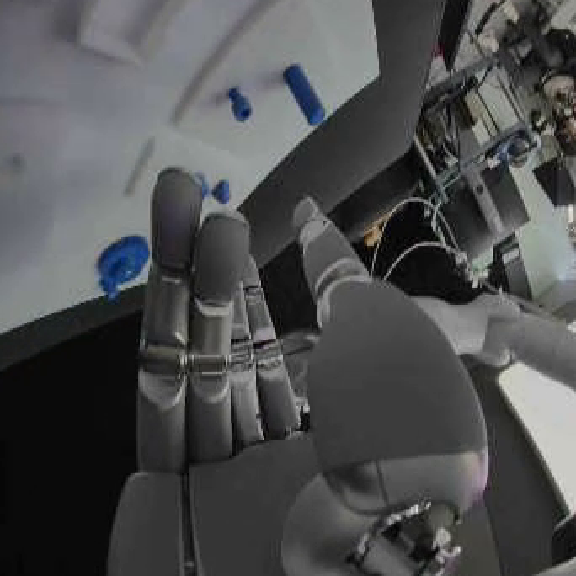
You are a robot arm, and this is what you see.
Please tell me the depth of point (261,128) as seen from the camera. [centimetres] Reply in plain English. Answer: Point (261,128) lies at roughly 20.7cm from the camera.
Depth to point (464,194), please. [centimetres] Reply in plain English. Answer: Along the camera's viewing axis, point (464,194) is 100.1cm out.
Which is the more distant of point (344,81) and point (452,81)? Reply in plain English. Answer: Seen from the camera, of point (344,81) and point (452,81) the further one is point (452,81).
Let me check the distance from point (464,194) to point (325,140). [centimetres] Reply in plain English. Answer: The distance of point (464,194) from point (325,140) is about 118.3cm.
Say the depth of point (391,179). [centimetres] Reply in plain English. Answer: The distance from the camera to point (391,179) is 130.4cm.
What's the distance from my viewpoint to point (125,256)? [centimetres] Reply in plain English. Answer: The distance between the lens and point (125,256) is 21.4cm.
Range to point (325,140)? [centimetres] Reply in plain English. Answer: The estimated depth of point (325,140) from the camera is 30.8cm.
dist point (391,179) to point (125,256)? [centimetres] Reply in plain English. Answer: The actual distance between point (391,179) and point (125,256) is close to 147.4cm.
